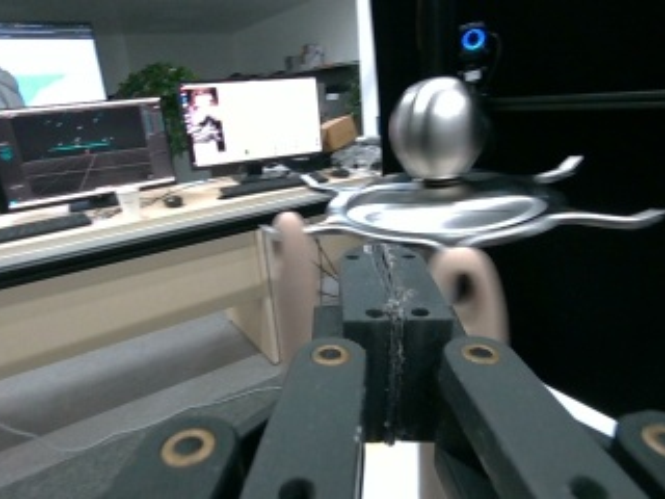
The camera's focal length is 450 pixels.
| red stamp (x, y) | Not in frame |
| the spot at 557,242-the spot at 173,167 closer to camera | The spot at 557,242 |
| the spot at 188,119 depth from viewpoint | 182cm |
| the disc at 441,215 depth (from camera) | 15cm |
